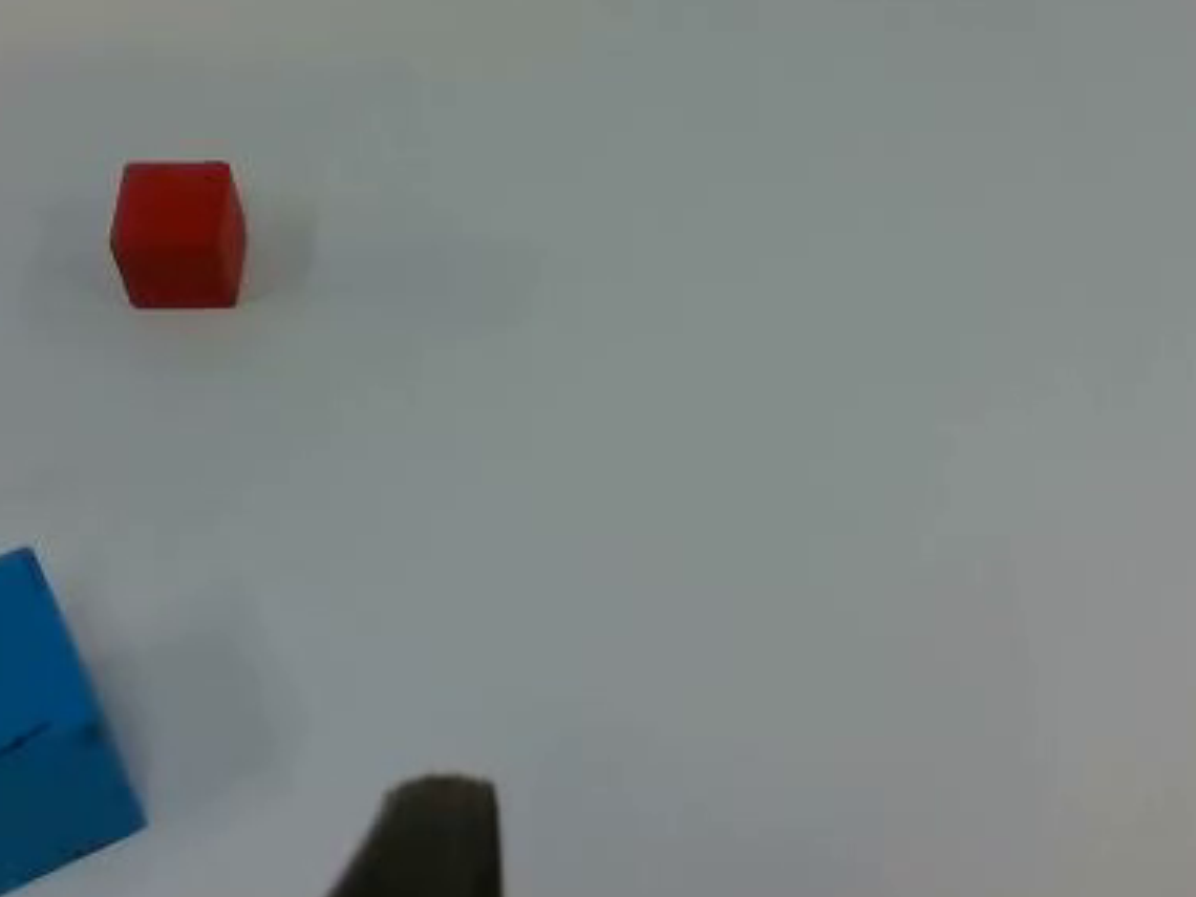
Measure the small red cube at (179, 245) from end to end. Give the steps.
Physical span ≈ 3.8 cm
Endpoints: (179, 165), (179, 306)
Span in pixels = 306 − 165 = 141 px
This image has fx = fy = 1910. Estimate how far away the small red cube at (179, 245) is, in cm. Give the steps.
Distance from the camera = focal length × physical span ÷ span in pixels = 1910 × 3.8 ÷ 141 = 51.5 cm
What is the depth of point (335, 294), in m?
0.524
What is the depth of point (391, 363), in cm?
50.7
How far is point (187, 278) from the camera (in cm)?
51.3
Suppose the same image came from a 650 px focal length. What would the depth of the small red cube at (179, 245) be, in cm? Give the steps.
Distance from the camera = focal length × physical span ÷ span in pixels = 650 × 3.8 ÷ 141 = 17.5 cm
